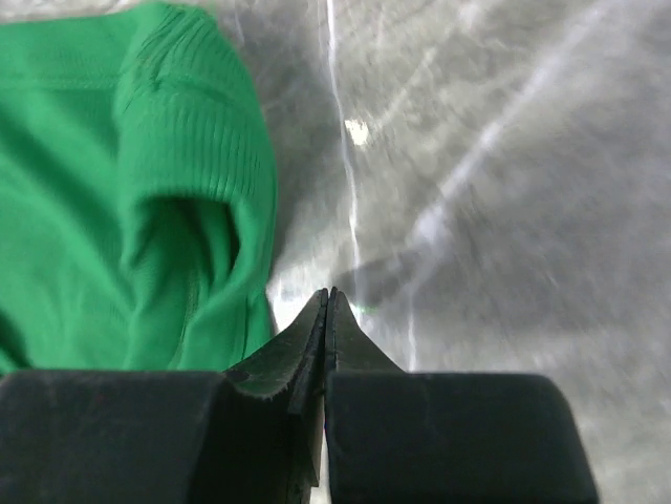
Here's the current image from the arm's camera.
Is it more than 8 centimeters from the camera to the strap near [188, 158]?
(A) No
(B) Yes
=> (B)
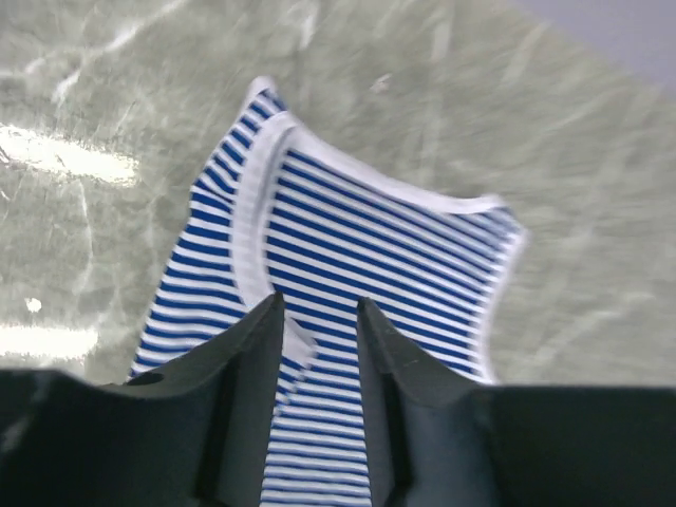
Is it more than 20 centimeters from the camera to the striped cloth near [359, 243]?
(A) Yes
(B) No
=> (A)
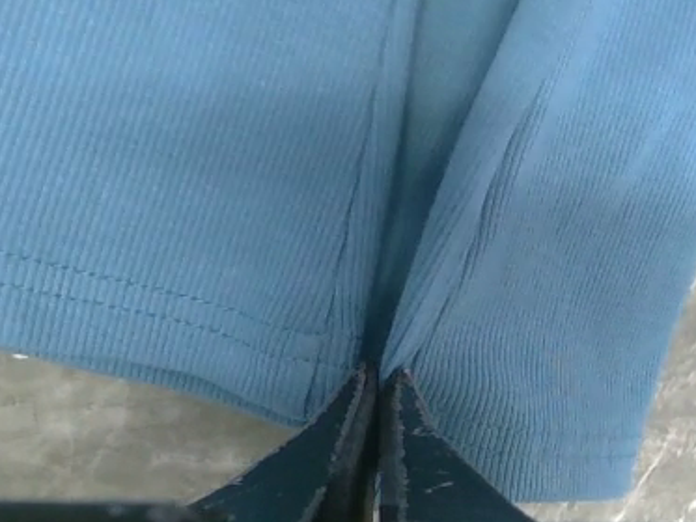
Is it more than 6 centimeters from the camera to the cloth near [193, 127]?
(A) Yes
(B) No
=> (A)
